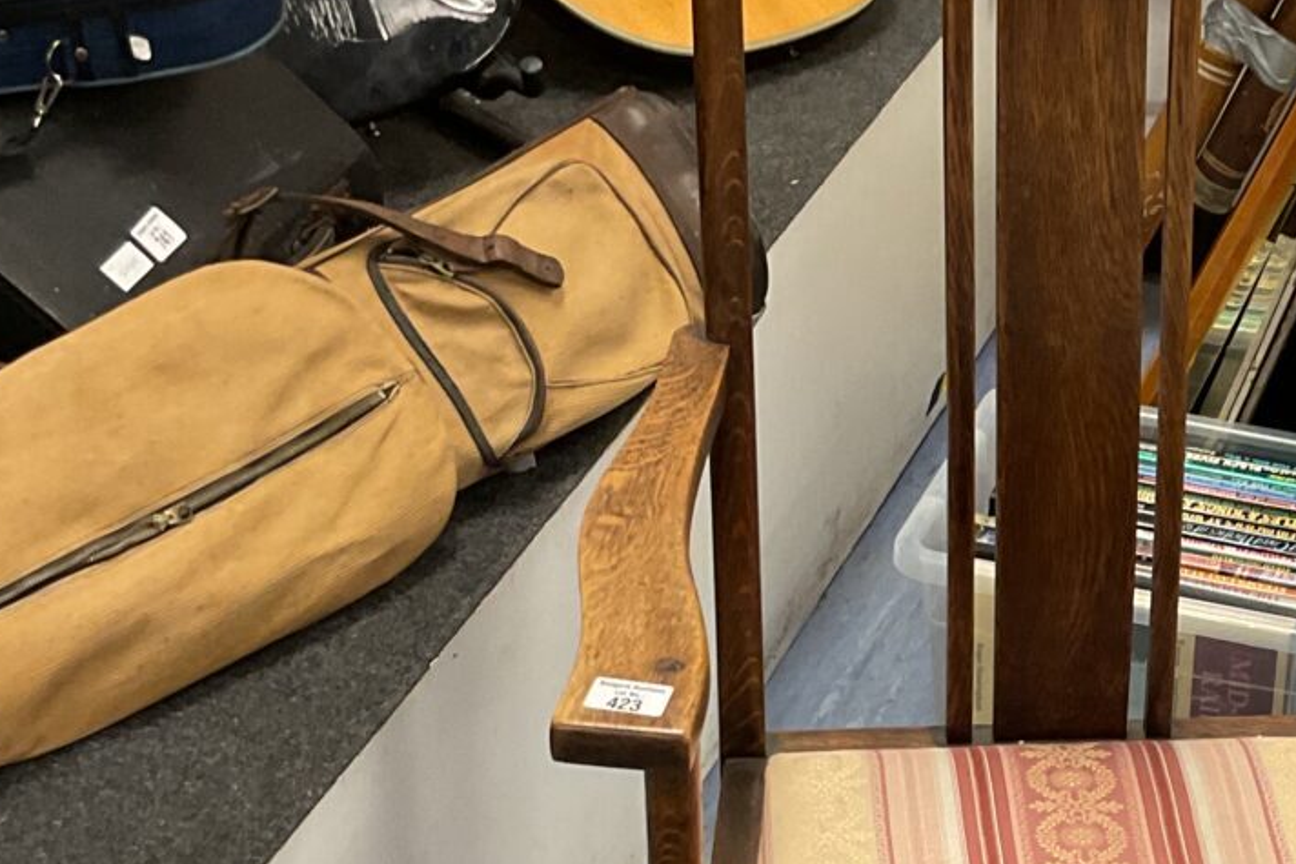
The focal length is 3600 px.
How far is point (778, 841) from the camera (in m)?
2.049
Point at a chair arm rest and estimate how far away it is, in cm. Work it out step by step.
Pixel: (643, 579)
Opposite edges: (621, 761), (685, 330)
Apparent size = sqrt((685 - 621)^2 + (761 - 330)^2) = 436 px
Physical size: about 21.9 cm
Depth = focal length * physical size / apparent size = 3600 * 21.9 / 436 = 180.8 cm
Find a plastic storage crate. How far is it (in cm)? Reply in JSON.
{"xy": [1205, 626], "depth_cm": 270.7}
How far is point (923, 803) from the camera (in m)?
2.078
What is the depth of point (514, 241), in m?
2.481
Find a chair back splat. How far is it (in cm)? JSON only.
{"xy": [1073, 120], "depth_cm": 203.9}
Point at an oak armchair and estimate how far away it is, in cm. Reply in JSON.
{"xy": [1063, 844], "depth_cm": 204.1}
